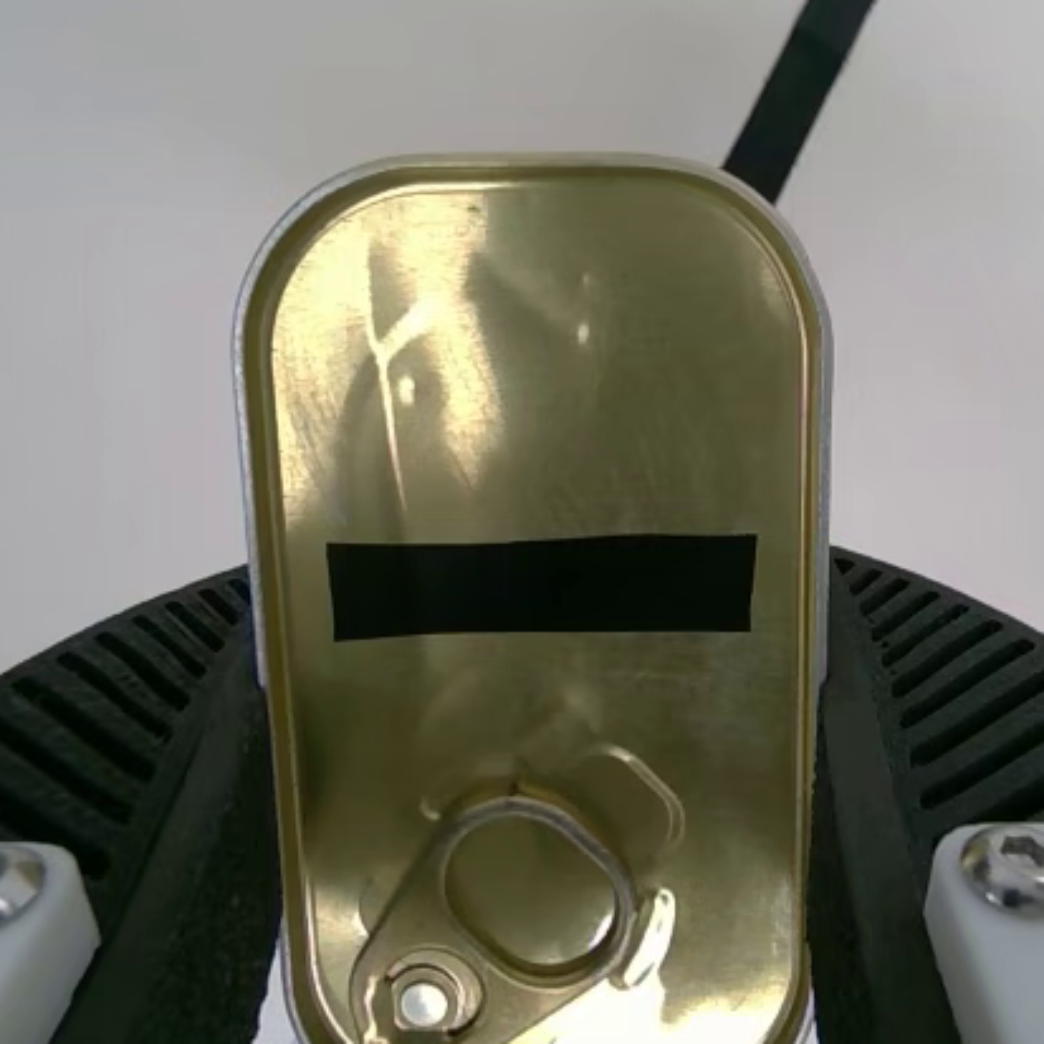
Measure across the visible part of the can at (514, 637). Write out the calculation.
Physical size ≈ 5.2 cm
Opposite edges: (259, 637), (822, 637)
Size in the image = 822 − 259 = 563 px
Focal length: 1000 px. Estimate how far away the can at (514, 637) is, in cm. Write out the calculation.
Distance from the camera = focal length × physical size ÷ size in the image = 1000 × 5.2 ÷ 563 = 9.2 cm
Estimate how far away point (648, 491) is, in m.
0.091
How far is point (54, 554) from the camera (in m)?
0.261
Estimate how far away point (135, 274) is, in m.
0.264
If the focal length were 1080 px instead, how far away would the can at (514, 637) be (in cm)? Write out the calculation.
Distance from the camera = focal length × physical size ÷ size in the image = 1080 × 5.2 ÷ 563 = 10.0 cm
